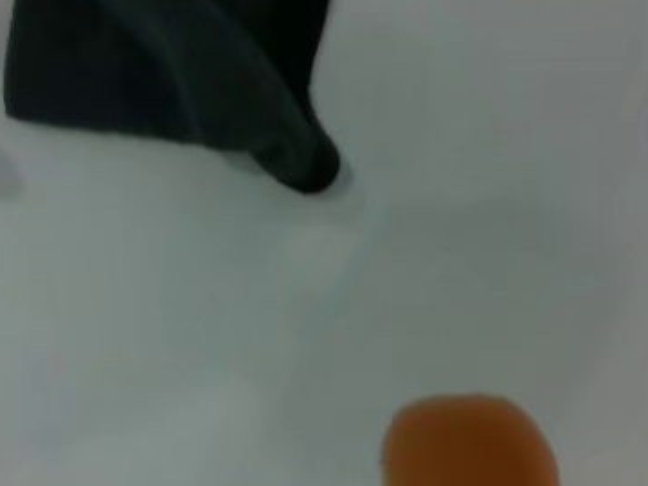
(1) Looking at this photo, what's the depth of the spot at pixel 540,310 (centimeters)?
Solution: About 27.6 centimeters
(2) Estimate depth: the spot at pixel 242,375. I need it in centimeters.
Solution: About 27.6 centimeters
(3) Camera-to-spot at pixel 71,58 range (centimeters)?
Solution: About 30.4 centimeters
